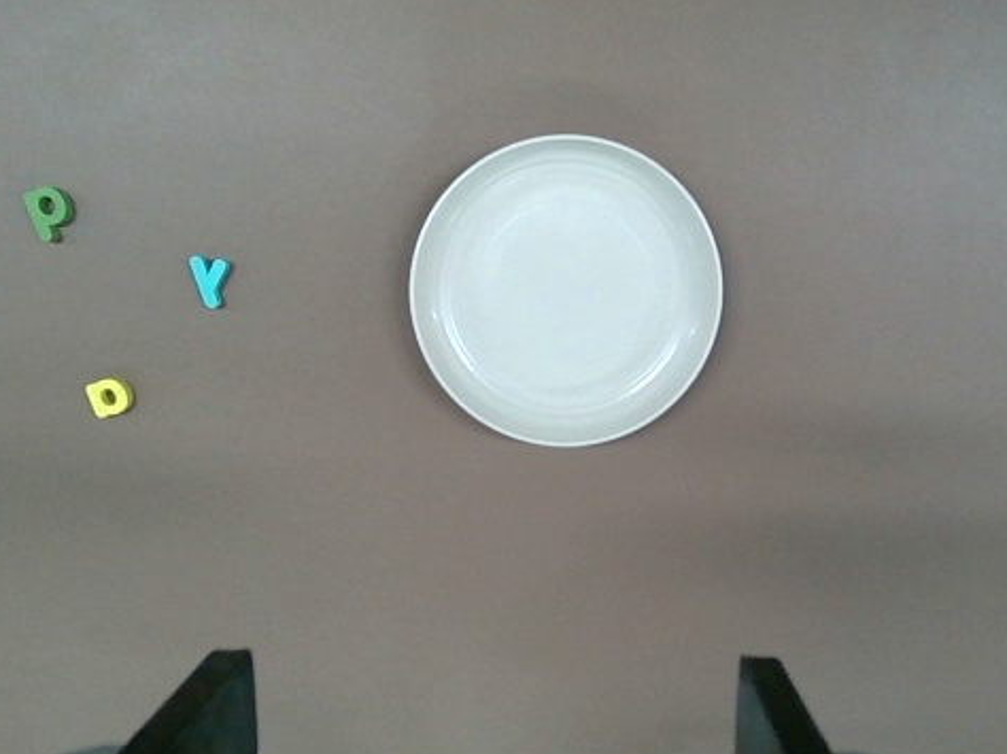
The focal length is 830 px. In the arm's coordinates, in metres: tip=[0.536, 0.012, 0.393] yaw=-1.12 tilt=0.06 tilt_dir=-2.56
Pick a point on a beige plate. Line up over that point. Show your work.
Beige plate: pixel (566, 287)
Where the gripper would land: (530, 362)
Gap right in the picture ≈ 0.024 m
Gap up in the picture ≈ 0.050 m
Picture right, in the arm's axes = (cos(yaw), sin(yaw)) = (cos(-1.12), sin(-1.12)) = (0.436, -0.900)
Picture up, in the arm's axes = (-sin(yaw), cos(yaw)) = (0.900, 0.436)
Move = gap right * picture right + gap up * picture up = 0.024 * (0.436, -0.900) + 0.050 * (0.900, 0.436) = (0.055, 0.000) m
New position = tip + move = (0.536, 0.012) + (0.055, 0.000) = (0.591, 0.012) m
Distance to move = sqrt(0.055^2 + 0.000^2) = 0.055 m
Lined up to begin with (within 0.02 m)? 0.055 >= 0.02, so no
